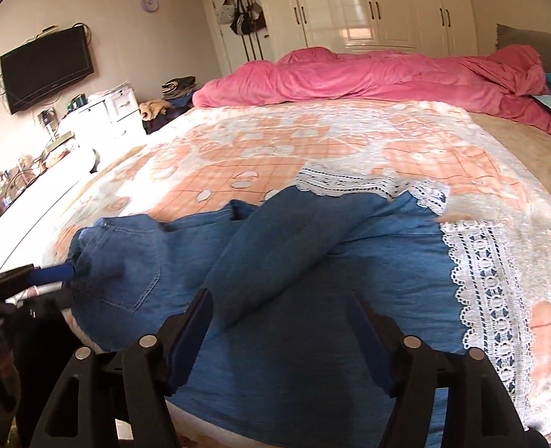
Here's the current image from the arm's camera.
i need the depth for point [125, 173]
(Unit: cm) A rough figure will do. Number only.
54

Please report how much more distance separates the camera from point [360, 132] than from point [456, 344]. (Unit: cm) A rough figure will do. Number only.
32

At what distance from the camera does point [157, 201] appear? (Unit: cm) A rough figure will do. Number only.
38

